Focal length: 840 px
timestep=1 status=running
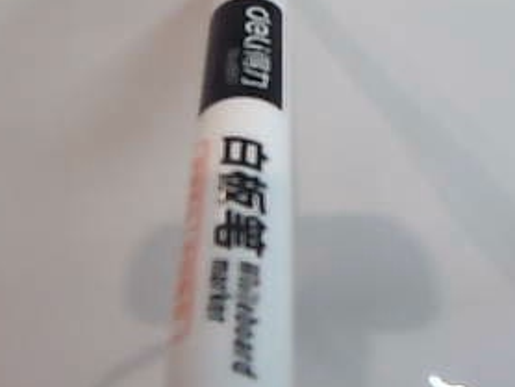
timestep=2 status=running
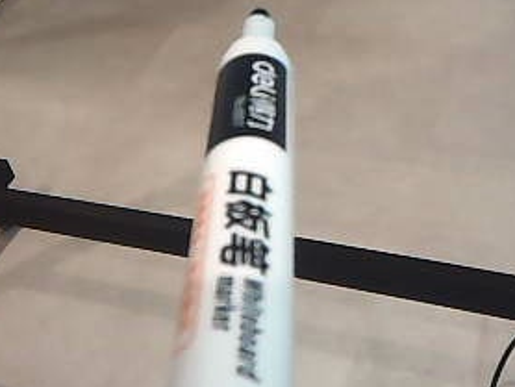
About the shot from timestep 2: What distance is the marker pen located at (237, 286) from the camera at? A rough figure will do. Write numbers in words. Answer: one hundred eleven millimetres
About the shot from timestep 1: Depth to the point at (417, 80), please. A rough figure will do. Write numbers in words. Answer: one hundred seventy-five millimetres
